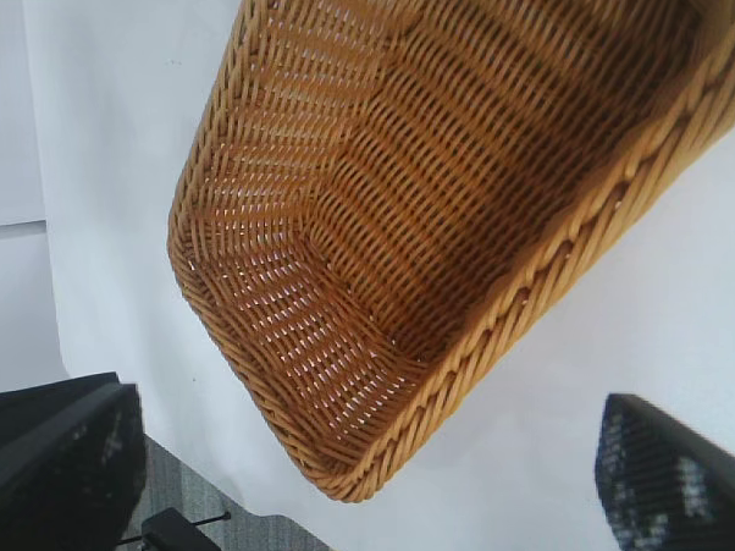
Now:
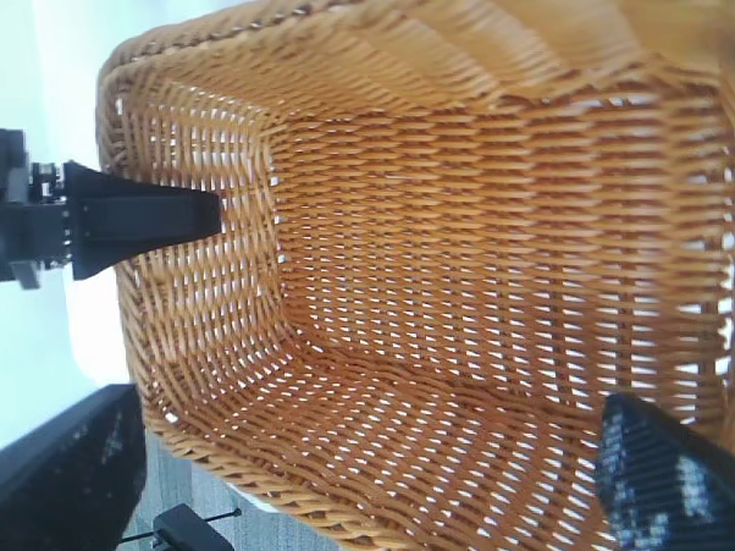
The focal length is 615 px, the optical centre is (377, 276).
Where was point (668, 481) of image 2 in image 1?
on the gripper
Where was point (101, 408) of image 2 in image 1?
on the gripper
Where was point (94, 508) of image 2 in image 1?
on the gripper
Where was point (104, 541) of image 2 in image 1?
on the gripper
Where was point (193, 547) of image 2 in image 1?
out of view
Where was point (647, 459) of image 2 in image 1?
on the gripper
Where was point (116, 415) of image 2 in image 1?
on the gripper
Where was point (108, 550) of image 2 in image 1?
on the gripper
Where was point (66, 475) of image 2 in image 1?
on the gripper
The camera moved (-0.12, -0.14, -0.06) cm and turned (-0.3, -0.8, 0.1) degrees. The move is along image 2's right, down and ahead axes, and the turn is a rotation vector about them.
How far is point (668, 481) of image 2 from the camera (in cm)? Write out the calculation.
Match in image 1: it moves with the camera, so can't triangulate
Depth by eye ≈ 9.7 cm
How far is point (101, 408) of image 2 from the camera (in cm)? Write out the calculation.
Match in image 1: it moves with the camera, so can't triangulate
Depth by eye ≈ 10.2 cm
